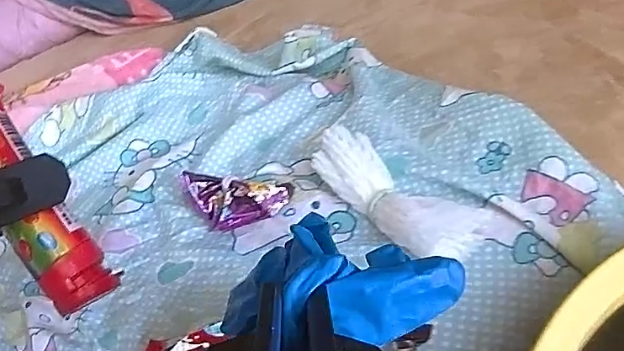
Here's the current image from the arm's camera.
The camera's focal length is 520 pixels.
is the white glove at column 382, row 194 left or right of the purple foil wrapper at column 235, row 198 in this picture?
Answer: right
To reach where the white glove at column 382, row 194 sits, must the crumpled blue glove at column 365, row 286 move closer to the camera or farther from the camera?
Answer: farther
I need the crumpled blue glove at column 365, row 286 at the purple foil wrapper at column 235, row 198. Do I move it left or right in the picture?
Answer: left
If the crumpled blue glove at column 365, row 286 were pushed to the purple foil wrapper at column 235, row 198, would it move closer to the viewer or farther from the viewer?
Answer: farther
Is the purple foil wrapper at column 235, row 198 under 8cm across? (yes/no)
Answer: Yes
From the purple foil wrapper at column 235, row 198, is the crumpled blue glove at column 365, row 286 down or up in the frame?
Answer: down
